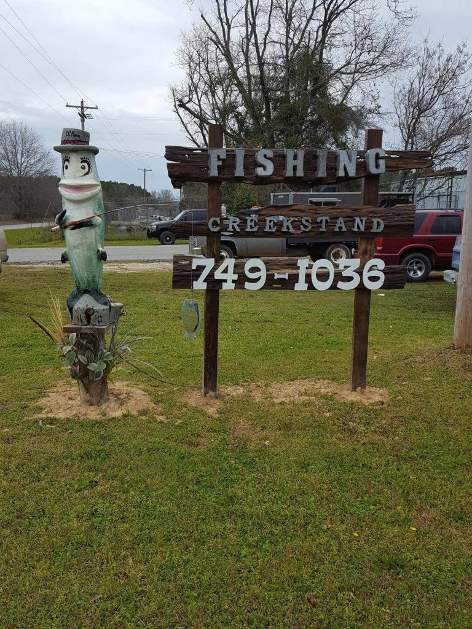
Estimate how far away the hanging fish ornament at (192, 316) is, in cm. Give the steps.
Endpoints: (190, 300), (190, 339)
Actual size ≈ 31.5 cm
Size in the image = 339 - 300 = 39 px
Focal length ≈ 490 px
Distance from the camera = focal length × actual size / size in the image = 490 × 31.5 / 39 = 395.8 cm
